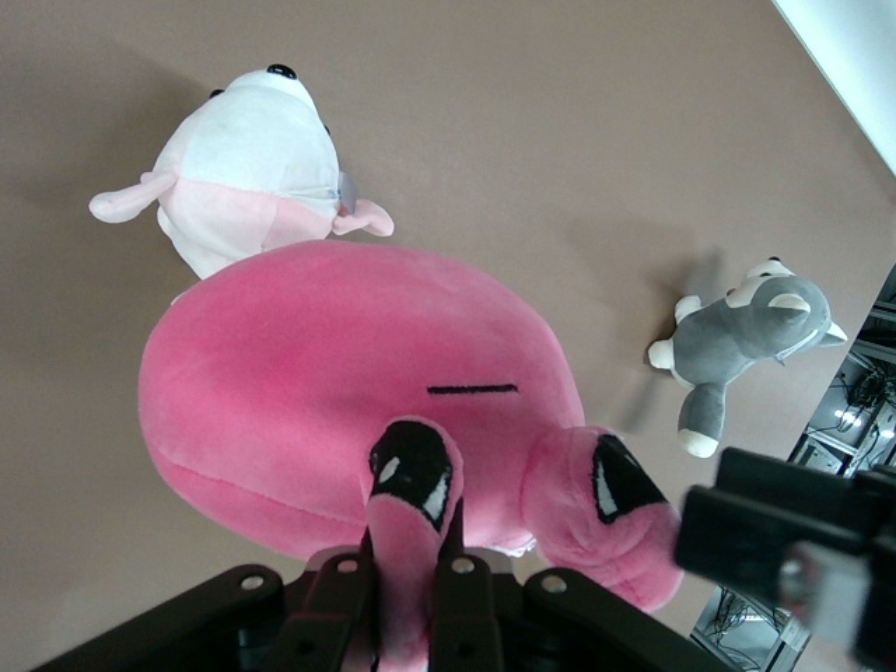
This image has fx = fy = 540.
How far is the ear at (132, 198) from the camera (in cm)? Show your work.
Physical span ≈ 4.6 cm
Edge pixels: (94, 215), (175, 180)
Apparent span = √((175 - 94)² + (215 - 180)²) = 88 px
Distance = focal length · physical span / apparent span = 540 · 4.6 / 88 = 28.2 cm
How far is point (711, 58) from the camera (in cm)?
63.2
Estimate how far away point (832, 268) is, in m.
0.909
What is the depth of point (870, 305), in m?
1.019
